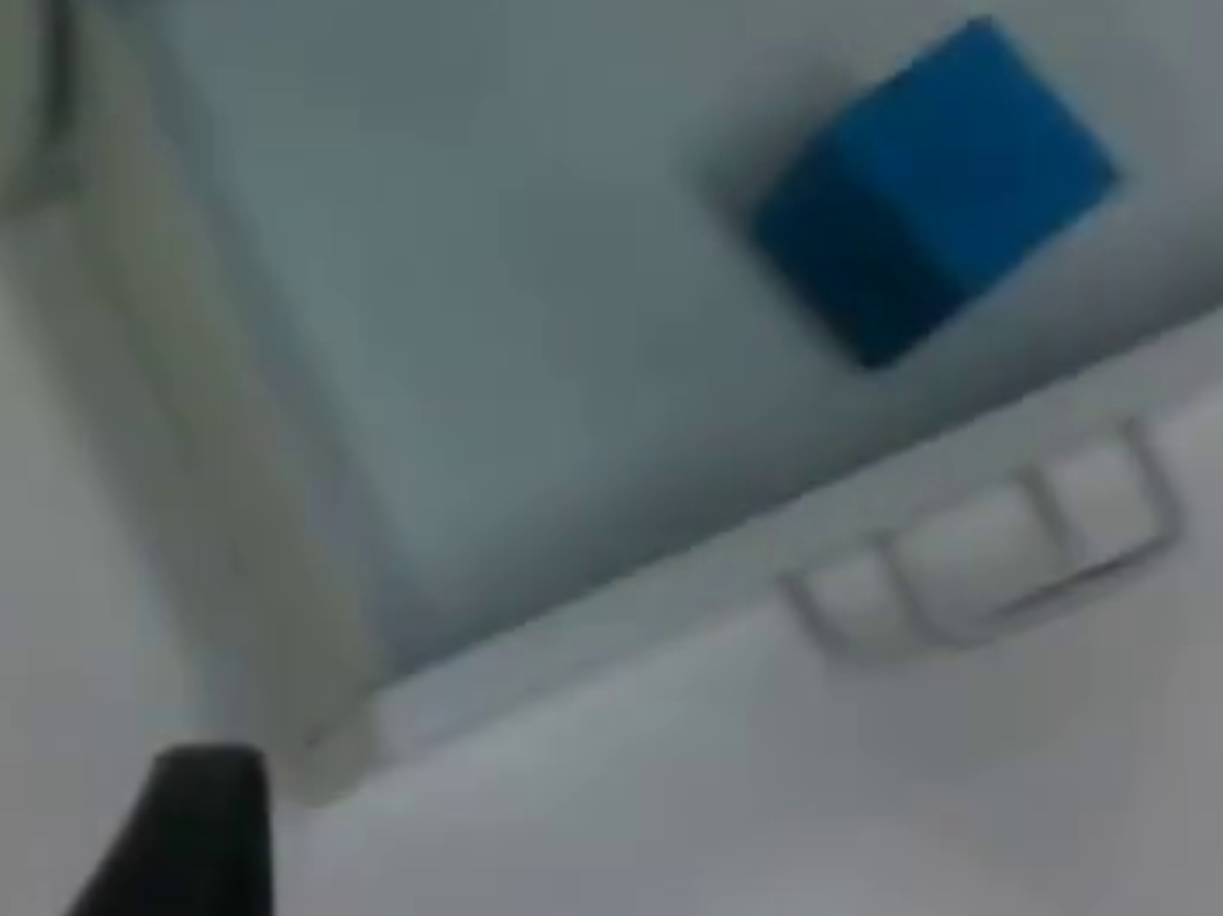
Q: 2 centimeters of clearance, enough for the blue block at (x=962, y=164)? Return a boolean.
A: False
